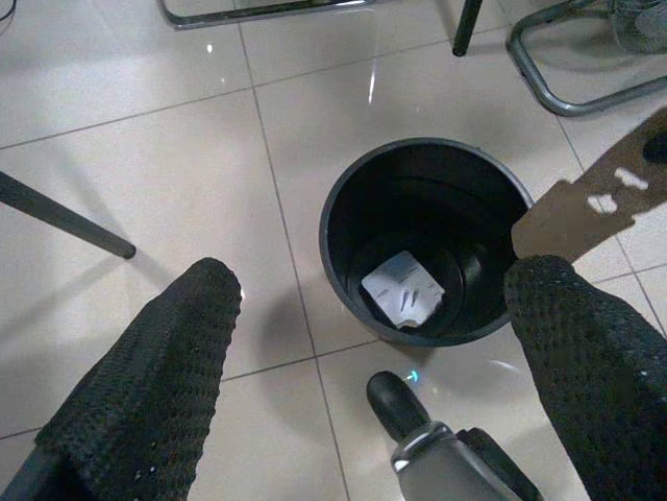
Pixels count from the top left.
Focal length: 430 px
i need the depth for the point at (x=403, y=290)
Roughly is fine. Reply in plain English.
That's 68 centimetres.
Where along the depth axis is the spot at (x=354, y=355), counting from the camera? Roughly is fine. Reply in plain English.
68 centimetres, roughly.
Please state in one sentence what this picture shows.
The picture shows a robotic gripper holding a flat brown item beside an open black bin on a tiled floor.
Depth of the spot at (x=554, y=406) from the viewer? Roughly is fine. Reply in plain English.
It's 8 centimetres away.
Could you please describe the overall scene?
A black, round bin stands on a glossy, light-coloured tiled floor, with a white printed item lying at the bottom of it. Dark, textured gripper fingers extend into view from below, and a flat brown piece with cut-out holes is seen beside the right one. Several metal or dark furniture legs are visible around the edges.
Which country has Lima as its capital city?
Lima is the capital city of Peru.
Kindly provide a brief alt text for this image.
Gripper above a black bin on tiled floor
